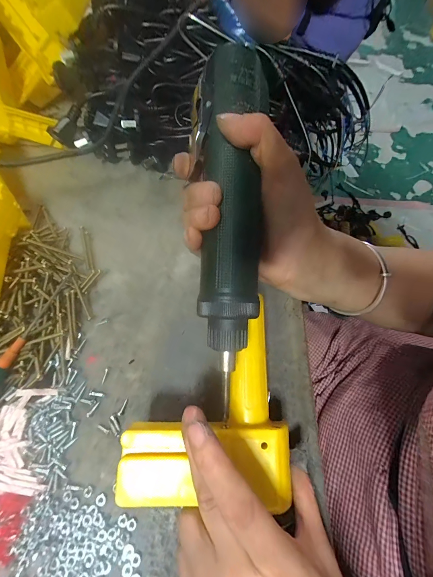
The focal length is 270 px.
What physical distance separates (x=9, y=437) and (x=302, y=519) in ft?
0.745

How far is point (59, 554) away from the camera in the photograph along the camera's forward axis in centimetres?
18.9

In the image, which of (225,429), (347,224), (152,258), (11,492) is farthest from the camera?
(347,224)

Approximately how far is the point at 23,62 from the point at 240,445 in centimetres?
50.2

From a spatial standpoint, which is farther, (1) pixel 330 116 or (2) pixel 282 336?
(1) pixel 330 116

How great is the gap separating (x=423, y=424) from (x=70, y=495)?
28.4 centimetres

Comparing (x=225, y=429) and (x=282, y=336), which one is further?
(x=282, y=336)

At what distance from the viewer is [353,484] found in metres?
0.285

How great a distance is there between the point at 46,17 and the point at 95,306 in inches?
12.81

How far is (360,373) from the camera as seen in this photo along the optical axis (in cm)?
35.9

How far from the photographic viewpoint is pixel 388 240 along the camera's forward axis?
1.197 metres

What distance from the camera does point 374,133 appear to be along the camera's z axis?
61.96 inches

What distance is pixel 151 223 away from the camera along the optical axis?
1.004ft

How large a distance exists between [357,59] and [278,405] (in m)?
2.283

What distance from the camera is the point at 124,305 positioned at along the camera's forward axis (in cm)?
26.7

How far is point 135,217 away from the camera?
0.313m

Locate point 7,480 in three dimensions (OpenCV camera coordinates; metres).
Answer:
(-0.162, 0.149, 0.206)

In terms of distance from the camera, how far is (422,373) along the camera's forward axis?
12.18 inches

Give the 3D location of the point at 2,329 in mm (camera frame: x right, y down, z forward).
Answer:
(-197, 37, 244)

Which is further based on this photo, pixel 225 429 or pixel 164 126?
pixel 164 126

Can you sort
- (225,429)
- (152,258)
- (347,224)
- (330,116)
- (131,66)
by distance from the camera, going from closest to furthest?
(225,429) → (152,258) → (131,66) → (330,116) → (347,224)

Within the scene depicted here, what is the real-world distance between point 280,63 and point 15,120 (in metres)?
0.346

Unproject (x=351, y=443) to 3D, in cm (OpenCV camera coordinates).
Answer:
(15.5, 17.8, 30.5)
